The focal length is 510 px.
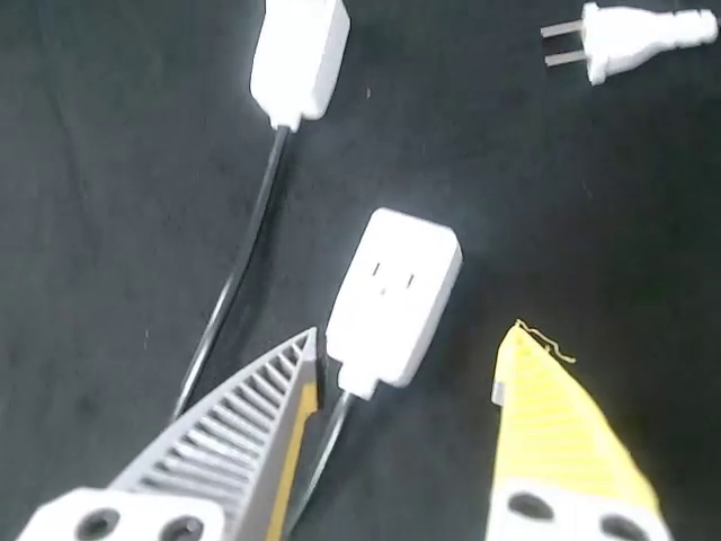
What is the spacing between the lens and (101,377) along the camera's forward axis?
231 mm

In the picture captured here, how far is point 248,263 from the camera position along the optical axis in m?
0.225

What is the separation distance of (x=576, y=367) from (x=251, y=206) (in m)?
0.151

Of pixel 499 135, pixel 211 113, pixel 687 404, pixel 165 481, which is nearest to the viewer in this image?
pixel 165 481

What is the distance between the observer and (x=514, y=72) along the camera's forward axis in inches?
8.41

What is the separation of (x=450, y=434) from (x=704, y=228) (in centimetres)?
11.3

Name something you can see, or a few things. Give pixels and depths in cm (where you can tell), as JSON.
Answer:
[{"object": "loose two-prong plug", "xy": [614, 40], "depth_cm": 19.7}, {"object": "white outlet socket", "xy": [395, 300]}]

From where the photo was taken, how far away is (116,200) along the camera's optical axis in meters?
0.258

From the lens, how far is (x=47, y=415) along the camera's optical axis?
23.4 cm

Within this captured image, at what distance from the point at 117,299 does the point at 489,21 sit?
0.211 metres

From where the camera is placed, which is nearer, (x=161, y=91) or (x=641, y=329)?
(x=641, y=329)

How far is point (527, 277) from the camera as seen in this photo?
18.7cm

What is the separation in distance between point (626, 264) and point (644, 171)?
3.6 cm

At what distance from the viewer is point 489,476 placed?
0.566 ft

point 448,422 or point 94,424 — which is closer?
point 448,422

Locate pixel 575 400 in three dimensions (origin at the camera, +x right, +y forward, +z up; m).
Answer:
(0.043, 0.100, -0.025)

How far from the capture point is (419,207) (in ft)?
0.687

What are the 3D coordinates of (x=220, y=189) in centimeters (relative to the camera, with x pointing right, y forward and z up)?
(-6.6, 24.2, 3.9)
